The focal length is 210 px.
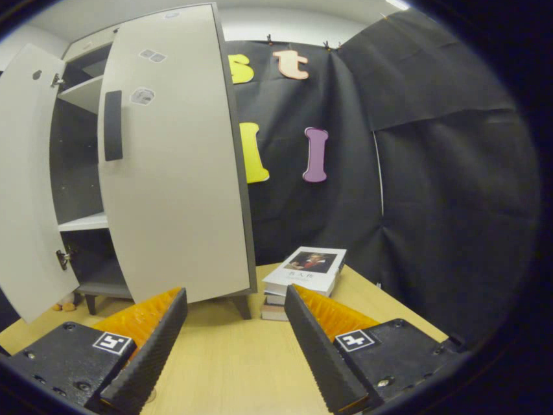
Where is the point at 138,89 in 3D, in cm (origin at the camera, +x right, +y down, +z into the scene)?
(-22.8, -24.6, 25.1)

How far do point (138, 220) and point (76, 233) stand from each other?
331mm

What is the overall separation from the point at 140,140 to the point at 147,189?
99mm

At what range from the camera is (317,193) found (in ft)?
3.147

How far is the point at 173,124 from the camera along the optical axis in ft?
0.996

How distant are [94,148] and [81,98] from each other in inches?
9.04

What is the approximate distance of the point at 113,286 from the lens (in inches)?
14.67

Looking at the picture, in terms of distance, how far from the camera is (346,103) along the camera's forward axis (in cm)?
92.0

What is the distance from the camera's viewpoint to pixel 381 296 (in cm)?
47.4

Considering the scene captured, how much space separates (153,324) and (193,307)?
550 millimetres

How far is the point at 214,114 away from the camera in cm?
34.1

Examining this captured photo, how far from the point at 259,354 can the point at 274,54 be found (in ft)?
4.603

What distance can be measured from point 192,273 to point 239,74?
986 millimetres

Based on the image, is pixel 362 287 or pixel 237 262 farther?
pixel 362 287

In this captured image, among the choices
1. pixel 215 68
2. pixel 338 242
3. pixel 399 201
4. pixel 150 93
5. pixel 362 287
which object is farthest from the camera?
pixel 338 242

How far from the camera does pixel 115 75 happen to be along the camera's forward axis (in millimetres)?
215

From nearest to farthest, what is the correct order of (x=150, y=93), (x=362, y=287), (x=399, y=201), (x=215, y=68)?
(x=150, y=93)
(x=215, y=68)
(x=362, y=287)
(x=399, y=201)

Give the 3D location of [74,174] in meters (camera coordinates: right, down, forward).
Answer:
(-0.580, -0.119, 0.383)

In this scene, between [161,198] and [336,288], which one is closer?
[161,198]

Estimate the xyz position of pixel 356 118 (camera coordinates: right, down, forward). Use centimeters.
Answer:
(43.5, -50.3, 92.2)

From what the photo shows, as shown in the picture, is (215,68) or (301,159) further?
(301,159)

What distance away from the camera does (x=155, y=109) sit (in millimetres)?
279

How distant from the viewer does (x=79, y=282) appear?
0.335 m
